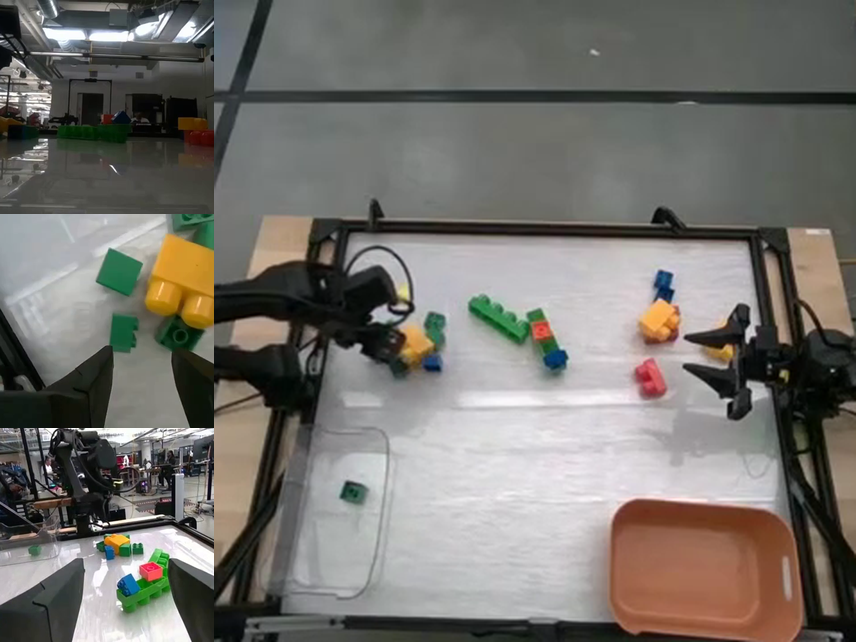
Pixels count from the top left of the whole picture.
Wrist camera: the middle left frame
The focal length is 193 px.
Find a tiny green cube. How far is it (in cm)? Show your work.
Pixel: (123, 331)
Edges: (121, 352), (126, 315)
Span in pixels = sqrt((126 - 121)^2 + (352 - 315)^2) = 37 px
True span ≈ 3.3 cm
Distance = focal length * true span / span in pixels = 193 * 3.3 / 37 = 17.2 cm
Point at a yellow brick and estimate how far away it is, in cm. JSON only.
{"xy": [195, 270], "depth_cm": 14.7}
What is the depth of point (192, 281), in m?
0.15
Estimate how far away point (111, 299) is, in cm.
19.1
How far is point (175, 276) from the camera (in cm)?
14.6
